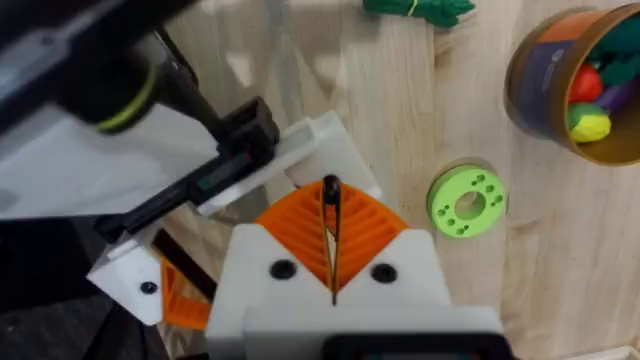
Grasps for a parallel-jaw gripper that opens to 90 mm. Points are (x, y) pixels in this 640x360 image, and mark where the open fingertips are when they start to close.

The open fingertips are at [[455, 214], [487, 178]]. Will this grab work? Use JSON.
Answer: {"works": false, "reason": "too_narrow"}

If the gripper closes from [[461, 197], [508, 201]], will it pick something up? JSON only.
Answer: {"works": true}

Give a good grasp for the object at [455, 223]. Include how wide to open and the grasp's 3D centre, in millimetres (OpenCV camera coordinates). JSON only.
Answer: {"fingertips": [[429, 230], [461, 199]], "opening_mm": 53, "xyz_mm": [144, 49, 437]}

